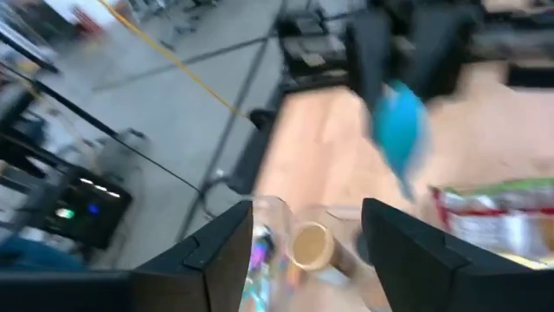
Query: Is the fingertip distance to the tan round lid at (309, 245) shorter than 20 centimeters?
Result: no
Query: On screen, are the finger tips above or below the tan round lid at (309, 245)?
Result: above
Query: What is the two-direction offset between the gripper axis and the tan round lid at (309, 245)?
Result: 2.7 centimeters right; 16.4 centimeters down
